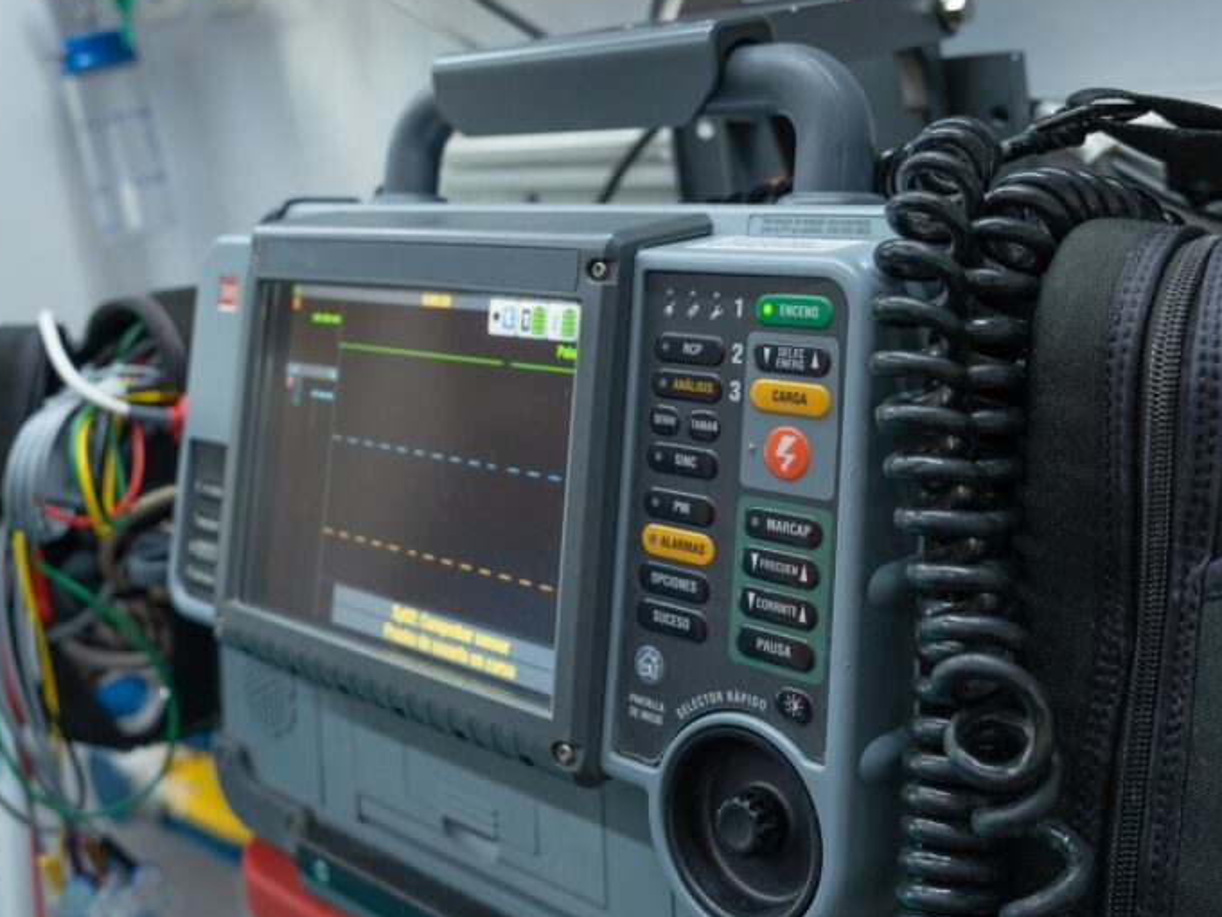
1. Need depth of the point at (540, 403) from the camera.
Somewhere near 776 mm.
2. Between the bag zipper at (1149, 587) and the gray carrying handle, what's closest to the camera?
Looks like the bag zipper.
3. For this image, determine the depth of the plastic bottle at (115, 135).
It's about 1461 mm away.
